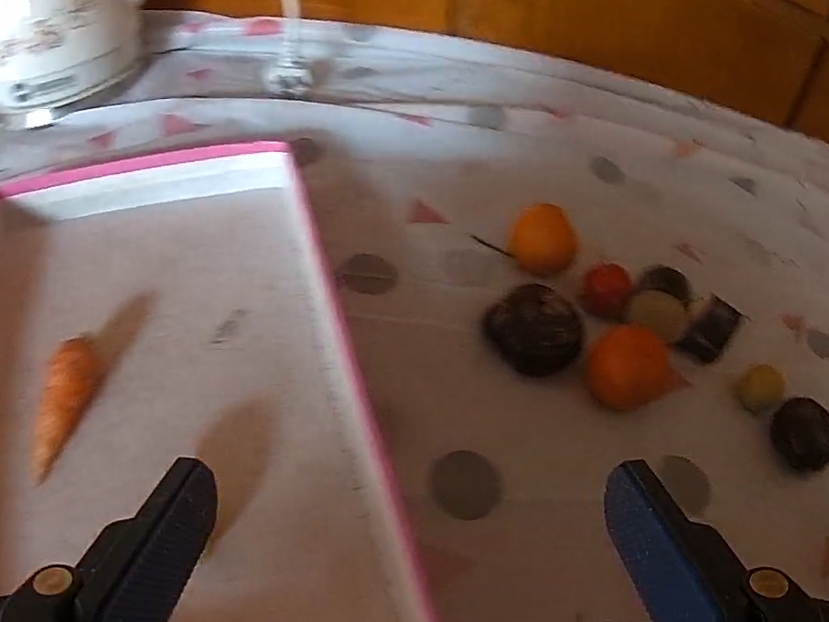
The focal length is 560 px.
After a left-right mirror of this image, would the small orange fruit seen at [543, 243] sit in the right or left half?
left

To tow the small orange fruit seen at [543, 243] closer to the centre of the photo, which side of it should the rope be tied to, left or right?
left

